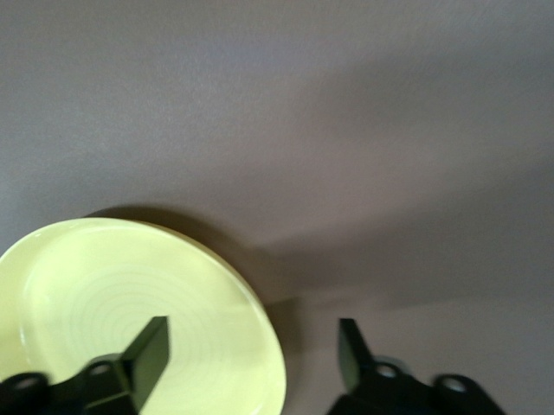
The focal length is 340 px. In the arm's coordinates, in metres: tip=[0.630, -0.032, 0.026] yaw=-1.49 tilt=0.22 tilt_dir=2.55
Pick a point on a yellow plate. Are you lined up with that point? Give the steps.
Yellow plate: at (85, 281)
Spot straight below the gripper: (260, 319)
Gap right in the picture ≈ -0.106 m
Gap up in the picture ≈ 0.010 m
Picture right, in the arm's axes = (cos(yaw), sin(yaw)) = (cos(-1.49), sin(-1.49)) = (0.081, -0.997)
Picture up, in the arm's axes = (-sin(yaw), cos(yaw)) = (0.997, 0.081)
Move = gap right · picture right + gap up · picture up = -0.106 · (0.081, -0.997) + 0.010 · (0.997, 0.081) = (0.001, 0.106) m
Goal = tip + move = (0.630, -0.032) + (0.001, 0.106) = (0.631, 0.074) m
Length of the move = √(0.001² + 0.106²) = 0.106 m
Lined up (within 0.02 m)? 0.106 ≥ 0.02, so no
